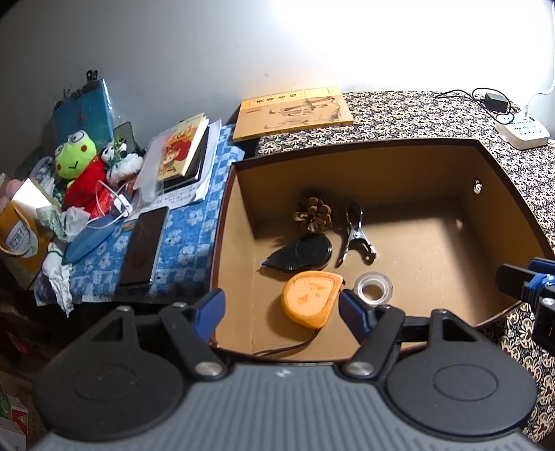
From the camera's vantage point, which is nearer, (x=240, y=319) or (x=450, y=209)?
(x=240, y=319)

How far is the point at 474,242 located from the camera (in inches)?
11.14

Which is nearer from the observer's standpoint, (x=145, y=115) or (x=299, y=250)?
(x=299, y=250)

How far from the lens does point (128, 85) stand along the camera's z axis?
1.706 feet

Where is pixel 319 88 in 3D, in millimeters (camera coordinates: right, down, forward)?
(85, -356, 580)

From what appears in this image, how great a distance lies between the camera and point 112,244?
42.1 centimetres

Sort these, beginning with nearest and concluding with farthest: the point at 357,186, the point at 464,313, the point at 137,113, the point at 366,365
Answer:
the point at 366,365, the point at 464,313, the point at 357,186, the point at 137,113

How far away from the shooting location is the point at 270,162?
0.930 ft

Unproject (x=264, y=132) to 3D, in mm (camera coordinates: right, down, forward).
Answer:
(-45, -201, 502)

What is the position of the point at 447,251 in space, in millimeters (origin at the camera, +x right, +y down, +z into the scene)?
(209, 28, 286)

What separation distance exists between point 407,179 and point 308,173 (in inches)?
5.16

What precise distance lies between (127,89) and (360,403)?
78.1 centimetres

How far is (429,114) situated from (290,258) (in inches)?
18.55

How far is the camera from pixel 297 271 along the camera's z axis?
29.9 centimetres

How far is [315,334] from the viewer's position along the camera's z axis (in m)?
0.256

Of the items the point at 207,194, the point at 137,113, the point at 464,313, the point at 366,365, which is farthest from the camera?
the point at 137,113

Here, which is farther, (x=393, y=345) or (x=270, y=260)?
(x=270, y=260)

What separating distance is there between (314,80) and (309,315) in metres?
0.562

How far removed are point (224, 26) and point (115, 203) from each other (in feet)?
1.525

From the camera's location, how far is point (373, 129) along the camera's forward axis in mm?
464

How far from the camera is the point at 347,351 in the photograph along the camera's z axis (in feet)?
0.800

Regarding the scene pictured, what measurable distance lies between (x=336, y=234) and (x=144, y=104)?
62.5 centimetres

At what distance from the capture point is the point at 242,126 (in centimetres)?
53.2
